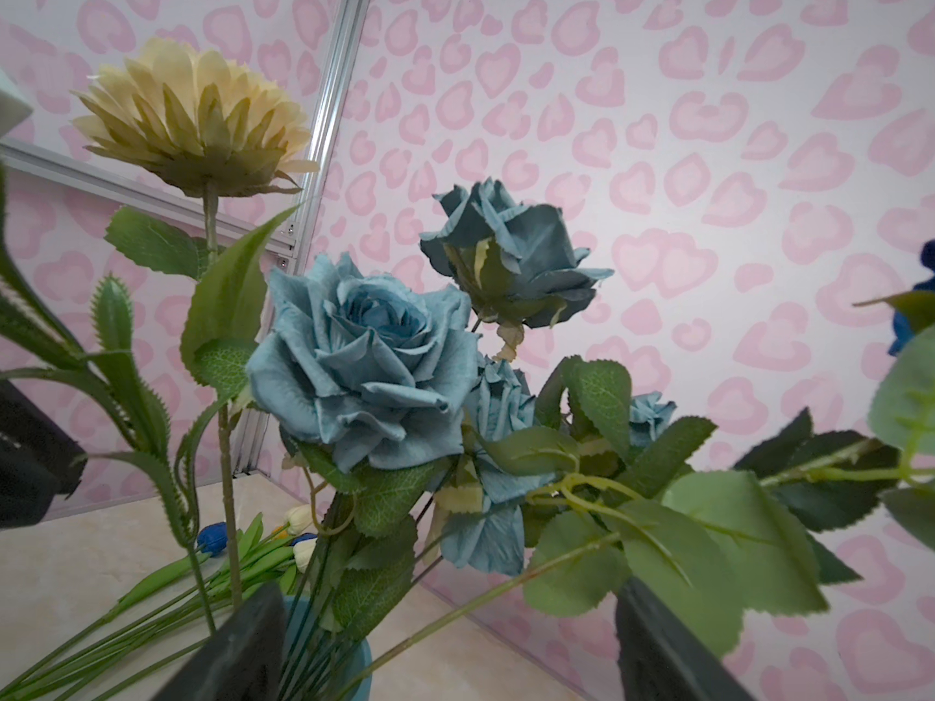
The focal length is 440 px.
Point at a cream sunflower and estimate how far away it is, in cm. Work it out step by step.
Location: (189, 117)
Opposite edges: (172, 184), (228, 62)
Apparent size = √((228 − 172)² + (184 − 62)²) = 134 px
Real size ≈ 6.0 cm
Distance = focal length × real size / apparent size = 440 × 6.0 / 134 = 19.7 cm
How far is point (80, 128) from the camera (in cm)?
18.1
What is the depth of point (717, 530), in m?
0.129
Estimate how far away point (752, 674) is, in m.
0.473
